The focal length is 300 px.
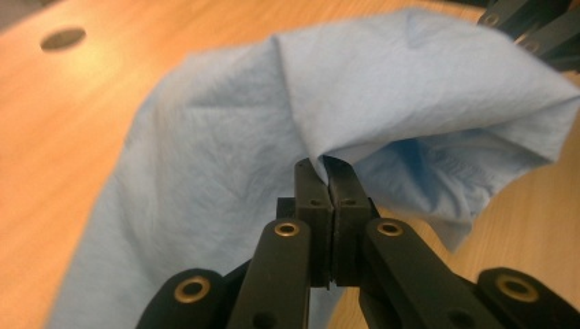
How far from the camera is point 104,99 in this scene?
277 millimetres

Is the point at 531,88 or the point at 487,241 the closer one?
the point at 531,88

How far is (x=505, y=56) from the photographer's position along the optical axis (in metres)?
0.10

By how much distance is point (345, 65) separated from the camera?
115mm

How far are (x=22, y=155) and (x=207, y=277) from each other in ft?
0.90

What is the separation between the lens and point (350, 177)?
91 mm

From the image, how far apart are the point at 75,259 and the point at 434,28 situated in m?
0.23

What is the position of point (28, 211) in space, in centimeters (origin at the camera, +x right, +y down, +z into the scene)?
(-18.9, 3.5, 21.2)

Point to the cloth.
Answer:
[287, 124]

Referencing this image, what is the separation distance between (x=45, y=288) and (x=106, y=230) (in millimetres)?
47

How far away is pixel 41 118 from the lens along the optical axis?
10.50 inches

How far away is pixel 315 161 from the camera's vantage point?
0.322 ft

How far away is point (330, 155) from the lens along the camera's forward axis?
0.350 ft

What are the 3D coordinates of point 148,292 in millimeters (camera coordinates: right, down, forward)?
(-82, 75, 171)

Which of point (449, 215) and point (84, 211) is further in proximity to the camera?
point (84, 211)

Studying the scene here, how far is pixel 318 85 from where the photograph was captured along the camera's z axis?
0.376 ft

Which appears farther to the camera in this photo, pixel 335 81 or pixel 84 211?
pixel 84 211

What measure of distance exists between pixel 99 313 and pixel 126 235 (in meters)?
0.04
